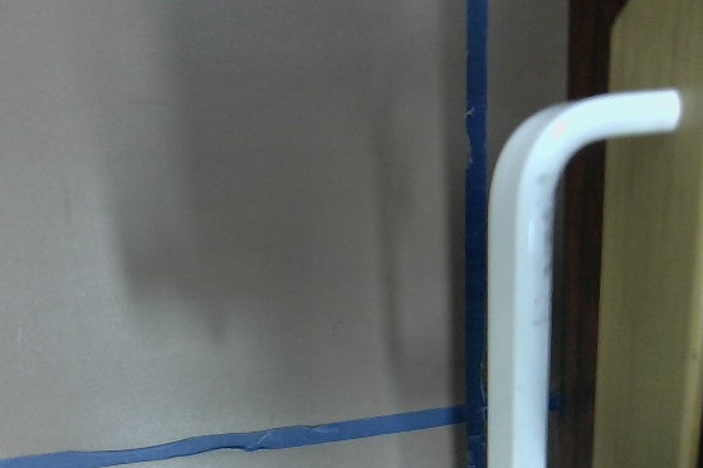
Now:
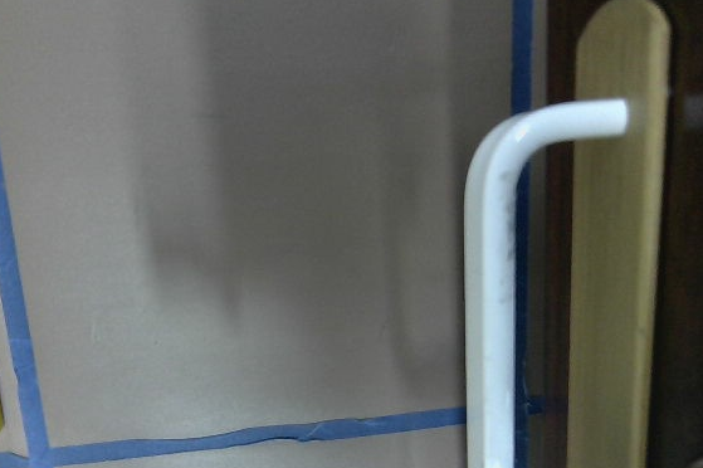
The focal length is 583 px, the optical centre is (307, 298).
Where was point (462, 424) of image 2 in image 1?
[418, 430]
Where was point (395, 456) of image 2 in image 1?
[349, 464]
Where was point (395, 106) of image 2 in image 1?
[345, 95]
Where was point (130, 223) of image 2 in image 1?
[59, 217]
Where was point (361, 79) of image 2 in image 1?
[309, 67]
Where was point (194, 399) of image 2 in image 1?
[132, 407]
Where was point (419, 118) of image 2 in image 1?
[370, 109]
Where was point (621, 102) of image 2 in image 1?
moved
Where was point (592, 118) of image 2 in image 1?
moved
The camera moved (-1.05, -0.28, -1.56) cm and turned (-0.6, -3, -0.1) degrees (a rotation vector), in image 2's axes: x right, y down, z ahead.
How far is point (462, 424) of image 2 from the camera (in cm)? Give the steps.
Match in image 1: (418, 430)
Lens distortion: small
Without the rotation = (418, 430) rotated by (0.6, 3, 0.1) degrees = (449, 425)
Shift in x = 449 - 462 = -13 px
Pixels from centre = 449 - 307 = 142 px
Depth = (focal length · move right - pixels from centre · move ahead) / shift = (583 · (-1.05) - 142 · (-1.56)) / (-13) = (-612.15 - (-221.52)) / (-13) = -390.63 / (-13) = 30.0 cm
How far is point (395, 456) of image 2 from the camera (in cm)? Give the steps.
Match in image 1: (349, 464)
Lens distortion: small
Without the rotation = (349, 464) rotated by (0.6, 3, 0.1) degrees = (379, 458)
Shift in x = 379 - 395 = -16 px
Pixels from centre = 379 - 307 = 72 px
Depth = (focal length · move right - pixels from centre · move ahead) / shift = (583 · (-1.05) - 72 · (-1.56)) / (-16) = (-612.15 - (-112.32)) / (-16) = -499.83 / (-16) = 31.2 cm
